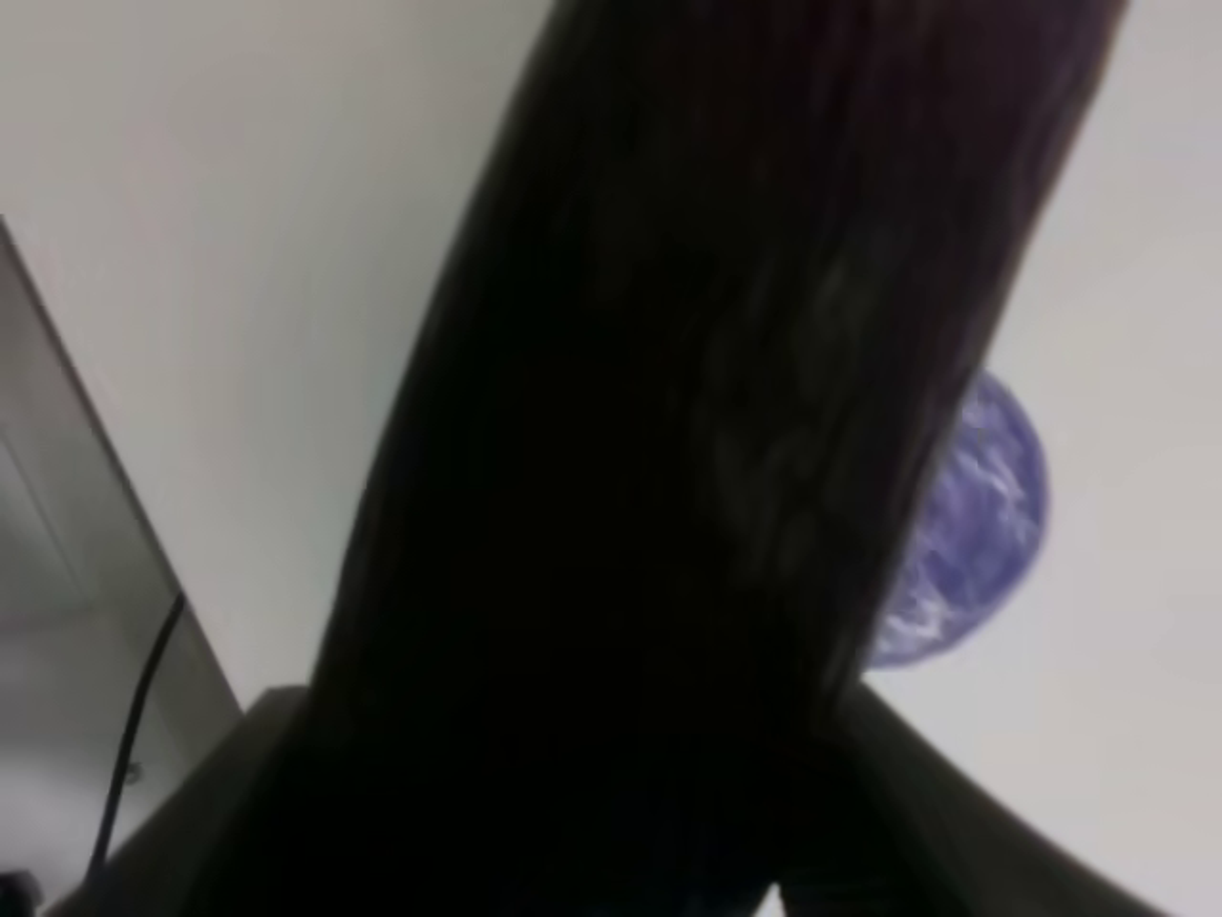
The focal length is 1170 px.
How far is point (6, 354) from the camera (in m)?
0.475
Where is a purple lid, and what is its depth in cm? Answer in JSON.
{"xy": [976, 512], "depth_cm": 21.7}
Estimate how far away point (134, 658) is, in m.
0.504
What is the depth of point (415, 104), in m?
0.298
